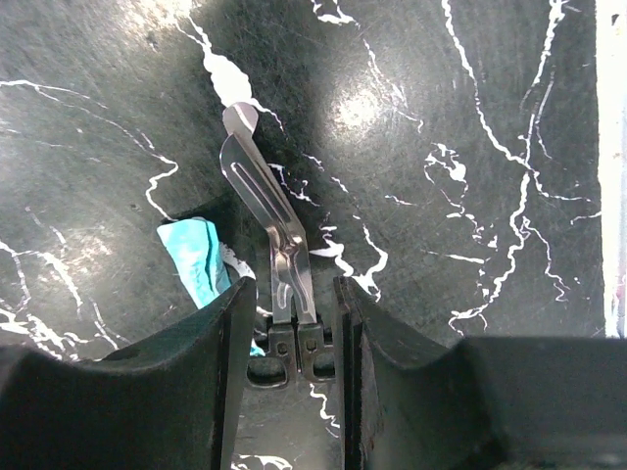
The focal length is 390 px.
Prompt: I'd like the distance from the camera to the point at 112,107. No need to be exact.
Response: 5 inches

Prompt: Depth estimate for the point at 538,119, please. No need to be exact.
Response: 5 inches

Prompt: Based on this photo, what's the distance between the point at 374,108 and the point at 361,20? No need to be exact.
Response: 1 inch

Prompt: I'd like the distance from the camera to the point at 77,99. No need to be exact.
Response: 4 inches

